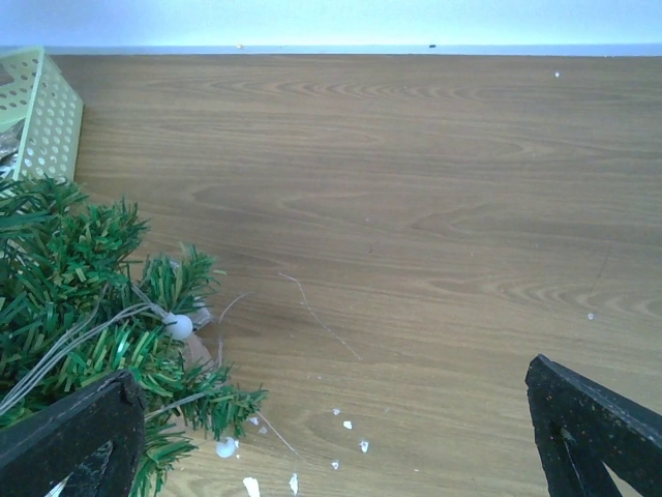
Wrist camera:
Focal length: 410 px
1. From where this photo was taken, how far away is the spot at pixel <118, 411>?
About 8.3 centimeters
2. Compare the depth of the spot at pixel <306, 420> and the spot at pixel <495, 141>. Which is farther?
The spot at pixel <495, 141>
3. The spot at pixel <544, 163> vs the spot at pixel <63, 253>: how much deeper into the scene is the first?
About 19.7 centimeters
4. Please determine how far apart the spot at pixel <118, 411> and the spot at pixel <244, 119> are.
About 46.1 centimeters
5. Calculate the distance from the spot at pixel <306, 420> to the spot at pixel <278, 119>.
About 33.9 centimeters
6. How far from the camera would you say the spot at pixel <244, 119> is?
About 49.7 centimeters
7. What's the distance to the spot at pixel <278, 119> from the camera position?
About 48.8 centimeters
8. What is the true 3D distance from the spot at pixel <544, 163> to the spot at pixel <495, 141>?
About 5.4 centimeters
